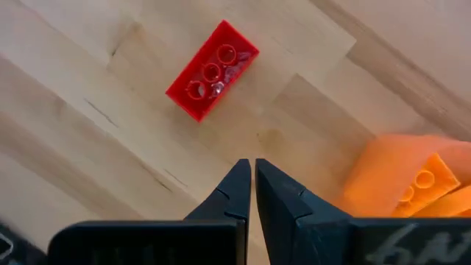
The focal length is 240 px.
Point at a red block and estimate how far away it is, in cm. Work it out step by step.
Location: (226, 54)
Edge pixels: (181, 107), (242, 35)
Apparent span = √((242 - 181)² + (107 - 35)²) = 94 px
Physical span ≈ 6.7 cm
Distance from the camera = focal length · physical span / apparent span = 240 · 6.7 / 94 = 17.1 cm
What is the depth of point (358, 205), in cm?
15.9
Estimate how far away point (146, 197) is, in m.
0.21
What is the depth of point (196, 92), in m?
0.17
